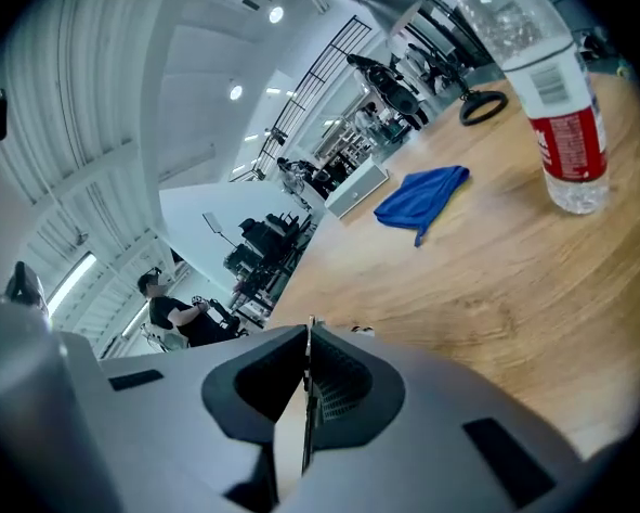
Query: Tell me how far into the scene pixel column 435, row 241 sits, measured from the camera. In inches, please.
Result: 7.8in.
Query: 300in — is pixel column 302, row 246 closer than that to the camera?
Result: Yep.
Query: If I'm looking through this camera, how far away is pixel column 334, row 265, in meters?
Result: 0.414m.
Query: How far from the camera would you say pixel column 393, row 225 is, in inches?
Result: 11.7in.
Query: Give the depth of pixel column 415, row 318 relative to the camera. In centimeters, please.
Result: 16.0cm.
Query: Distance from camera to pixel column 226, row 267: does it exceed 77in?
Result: Yep.
